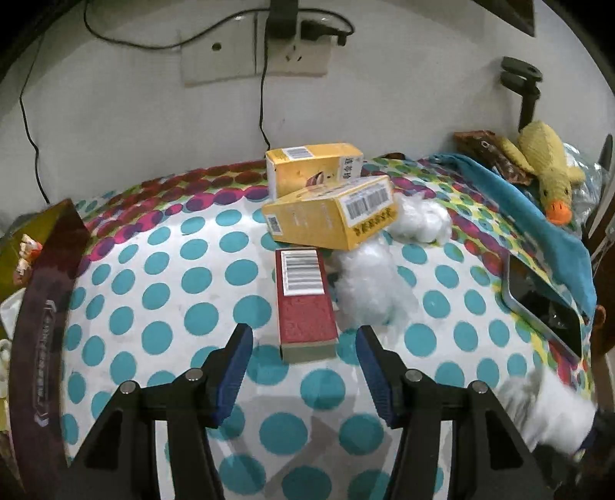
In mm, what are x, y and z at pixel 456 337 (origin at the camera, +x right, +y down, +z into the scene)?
(108, 51, 136)

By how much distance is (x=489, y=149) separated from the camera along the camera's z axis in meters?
0.244

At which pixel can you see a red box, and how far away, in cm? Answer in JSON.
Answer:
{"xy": [304, 304], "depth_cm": 11.8}

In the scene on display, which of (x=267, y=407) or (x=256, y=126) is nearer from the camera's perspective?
(x=267, y=407)

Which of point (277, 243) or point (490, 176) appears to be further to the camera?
point (490, 176)

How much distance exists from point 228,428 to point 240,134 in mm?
302

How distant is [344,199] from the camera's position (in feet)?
0.375

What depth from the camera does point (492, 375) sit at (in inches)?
4.46

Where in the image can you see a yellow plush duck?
(546, 165)

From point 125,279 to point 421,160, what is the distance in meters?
0.427

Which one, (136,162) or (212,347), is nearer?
(212,347)

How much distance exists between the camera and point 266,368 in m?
0.123

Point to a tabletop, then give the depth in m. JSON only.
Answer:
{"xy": [162, 292], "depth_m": 0.151}

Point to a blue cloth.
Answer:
(538, 227)

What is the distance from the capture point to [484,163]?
0.871 ft

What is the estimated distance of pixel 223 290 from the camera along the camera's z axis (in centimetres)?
15.7

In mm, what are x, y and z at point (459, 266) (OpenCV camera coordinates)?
(140, 1, 179)

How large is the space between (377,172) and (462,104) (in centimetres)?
22.2

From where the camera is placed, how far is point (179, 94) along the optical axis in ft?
0.642

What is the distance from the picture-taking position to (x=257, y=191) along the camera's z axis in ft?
0.778

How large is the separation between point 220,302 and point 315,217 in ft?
0.273
